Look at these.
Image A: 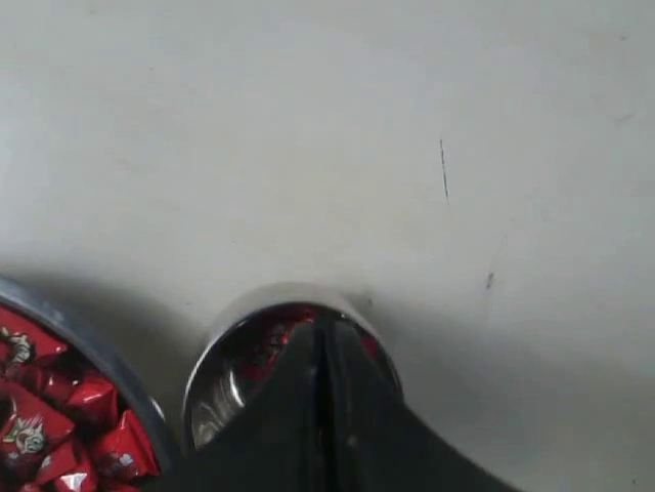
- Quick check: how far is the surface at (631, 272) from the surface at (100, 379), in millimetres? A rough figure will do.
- 247 millimetres or so.
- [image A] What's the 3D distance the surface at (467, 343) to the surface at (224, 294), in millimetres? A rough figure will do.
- Straight line: 114 millimetres.
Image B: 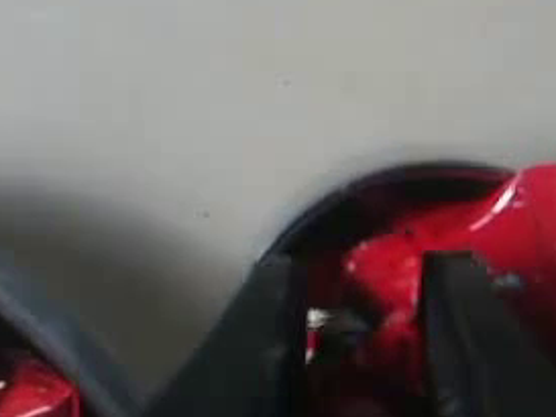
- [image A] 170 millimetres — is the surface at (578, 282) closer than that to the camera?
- no
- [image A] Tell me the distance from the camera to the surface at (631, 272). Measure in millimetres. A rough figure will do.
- I'd say 247 millimetres.
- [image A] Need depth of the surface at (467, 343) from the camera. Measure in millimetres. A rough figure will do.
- Roughly 236 millimetres from the viewpoint.
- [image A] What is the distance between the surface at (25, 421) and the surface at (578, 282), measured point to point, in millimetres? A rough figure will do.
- I'd say 245 millimetres.
